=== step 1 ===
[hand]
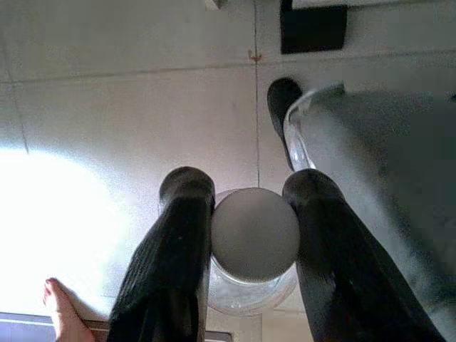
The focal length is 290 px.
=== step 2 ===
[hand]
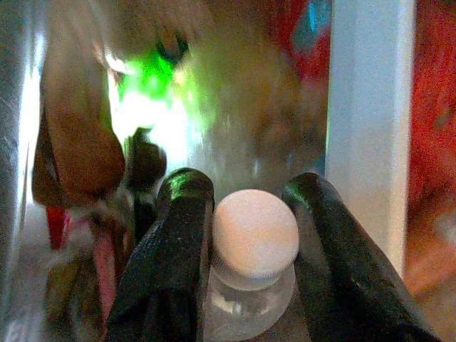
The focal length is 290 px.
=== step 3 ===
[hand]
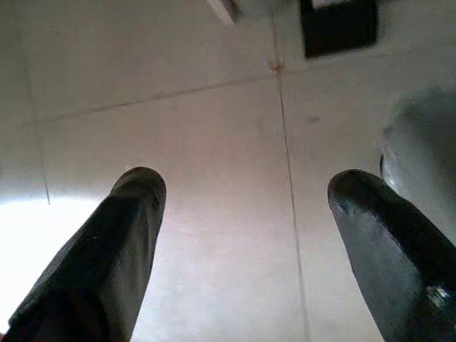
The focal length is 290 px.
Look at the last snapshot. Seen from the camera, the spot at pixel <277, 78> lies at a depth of 587mm.
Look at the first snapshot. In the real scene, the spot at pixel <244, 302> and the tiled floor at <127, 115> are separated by 615mm, point to point.
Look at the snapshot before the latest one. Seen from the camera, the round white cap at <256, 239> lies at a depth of 77mm.
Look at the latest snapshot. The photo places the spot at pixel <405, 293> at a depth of 62mm.
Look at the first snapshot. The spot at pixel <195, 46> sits 598mm from the camera.
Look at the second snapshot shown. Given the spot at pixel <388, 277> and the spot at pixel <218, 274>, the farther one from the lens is the spot at pixel <218, 274>.
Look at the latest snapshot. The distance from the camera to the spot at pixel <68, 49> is 821mm.
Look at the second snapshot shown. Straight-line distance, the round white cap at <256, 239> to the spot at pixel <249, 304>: 32mm.
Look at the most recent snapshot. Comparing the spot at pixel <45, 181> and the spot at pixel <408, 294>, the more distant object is the spot at pixel <45, 181>.
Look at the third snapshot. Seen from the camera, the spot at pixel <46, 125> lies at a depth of 835mm.
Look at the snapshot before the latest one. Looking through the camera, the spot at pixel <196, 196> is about 80mm away.
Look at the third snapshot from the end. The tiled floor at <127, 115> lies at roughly 653mm from the camera.
